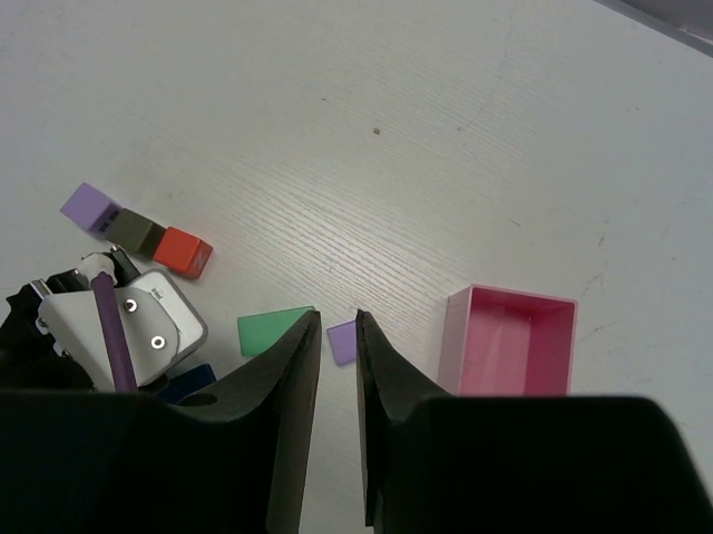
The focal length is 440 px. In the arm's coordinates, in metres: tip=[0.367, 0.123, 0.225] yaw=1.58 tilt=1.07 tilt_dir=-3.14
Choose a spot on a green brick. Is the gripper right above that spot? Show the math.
Green brick: pixel (259, 330)
Where the gripper would land: (346, 341)
Error right in the image ≈ -0.066 m
Error up in the image ≈ 0.007 m
Image right, in the arm's axes = (cos(yaw), sin(yaw)) = (cos(1.58), sin(1.58)) = (-0.009, 1.000)
Image up, in the arm's axes = (-sin(yaw), cos(yaw)) = (-1.000, -0.009)
Move = error right × image right + error up × image up = -0.066 × (-0.009, 1.000) + 0.007 × (-1.000, -0.009) = (-0.006, -0.066) m
Target = tip + move = (0.367, 0.123) + (-0.006, -0.066) = (0.361, 0.057) m
Length of the move = √((-0.006)² + (-0.066)²) = 0.066 m
Lined up (within 0.02 m)? 0.066 ≥ 0.02, so no
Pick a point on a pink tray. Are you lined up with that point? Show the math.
Pink tray: pixel (508, 339)
Where the gripper would land: (346, 341)
Error right in the image ≈ 0.132 m
Error up in the image ≈ 0.003 m
Image right, in the arm's axes = (cos(yaw), sin(yaw)) = (cos(1.58), sin(1.58)) = (-0.009, 1.000)
Image up, in the arm's axes = (-sin(yaw), cos(yaw)) = (-1.000, -0.009)
Move = error right × image right + error up × image up = 0.132 × (-0.009, 1.000) + 0.003 × (-1.000, -0.009) = (-0.004, 0.132) m
Target = tip + move = (0.367, 0.123) + (-0.004, 0.132) = (0.363, 0.255) m
Length of the move = √((-0.004)² + 0.132²) = 0.132 m
Lined up (within 0.02 m)? 0.132 ≥ 0.02, so no
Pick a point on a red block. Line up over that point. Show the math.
Red block: pixel (184, 253)
Where the gripper would land: (346, 341)
Error right in the image ≈ -0.127 m
Error up in the image ≈ 0.066 m
Image right, in the arm's axes = (cos(yaw), sin(yaw)) = (cos(1.58), sin(1.58)) = (-0.009, 1.000)
Image up, in the arm's axes = (-sin(yaw), cos(yaw)) = (-1.000, -0.009)
Move = error right × image right + error up × image up = -0.127 × (-0.009, 1.000) + 0.066 × (-1.000, -0.009) = (-0.065, -0.128) m
Target = tip + move = (0.367, 0.123) + (-0.065, -0.128) = (0.302, -0.005) m
Length of the move = √((-0.065)² + (-0.128)²) = 0.144 m
Lined up to begin with (within 0.02 m)? 0.144 ≥ 0.02, so no
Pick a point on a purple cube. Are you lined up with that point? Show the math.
Purple cube: pixel (90, 208)
Where the gripper would land: (346, 341)
Error right in the image ≈ -0.203 m
Error up in the image ≈ 0.101 m
Image right, in the arm's axes = (cos(yaw), sin(yaw)) = (cos(1.58), sin(1.58)) = (-0.009, 1.000)
Image up, in the arm's axes = (-sin(yaw), cos(yaw)) = (-1.000, -0.009)
Move = error right × image right + error up × image up = -0.203 × (-0.009, 1.000) + 0.101 × (-1.000, -0.009) = (-0.099, -0.204) m
Target = tip + move = (0.367, 0.123) + (-0.099, -0.204) = (0.268, -0.081) m
Length of the move = √((-0.099)² + (-0.204)²) = 0.227 m
Lined up (within 0.02 m)? 0.227 ≥ 0.02, so no
